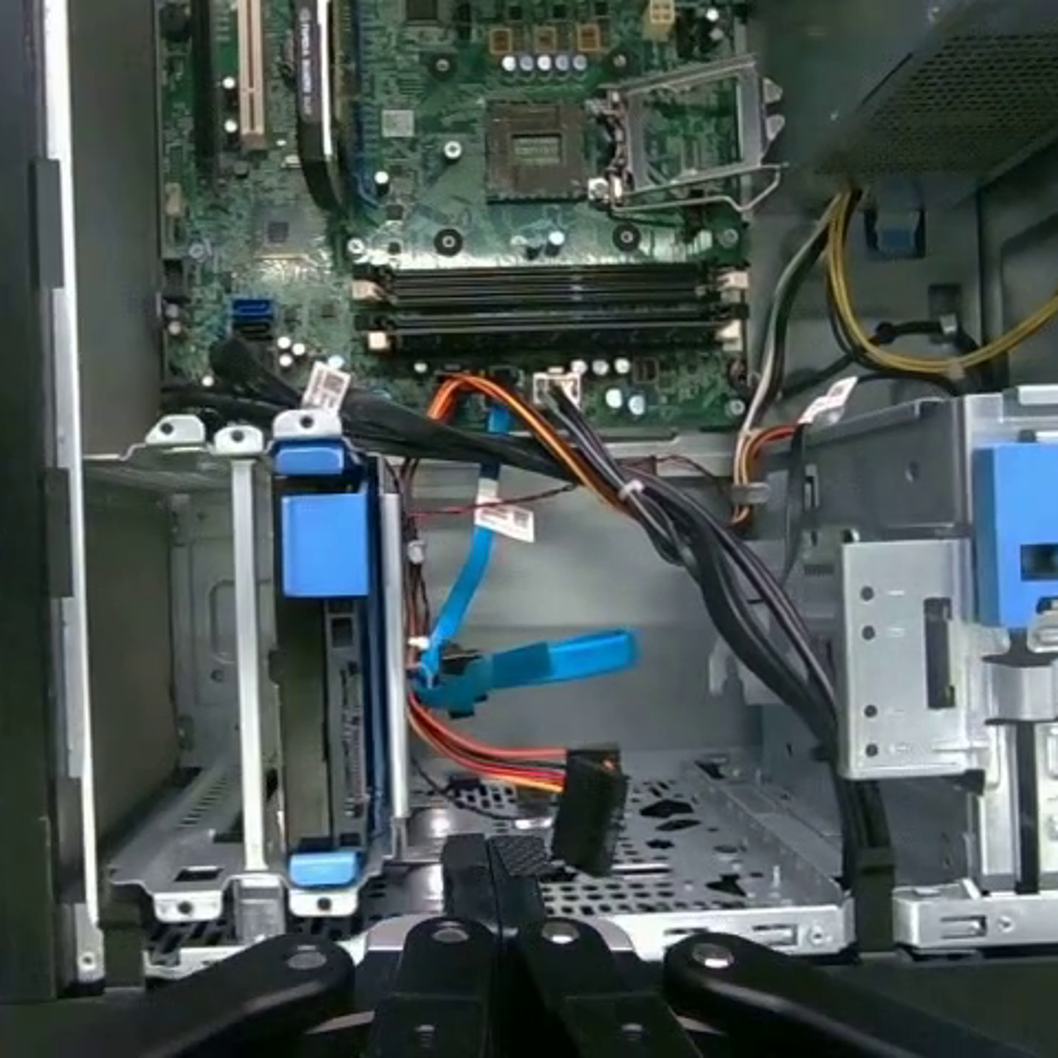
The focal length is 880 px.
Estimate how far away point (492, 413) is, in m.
0.328
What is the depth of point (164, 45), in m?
0.366
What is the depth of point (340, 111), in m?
0.299
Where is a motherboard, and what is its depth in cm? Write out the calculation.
Location: (417, 192)
Opposite edges: (162, 216), (743, 216)
Apparent size = 743 - 162 = 581 px
Actual size ≈ 24.4 cm
Distance = focal length · actual size / apparent size = 880 · 24.4 / 581 = 37.0 cm
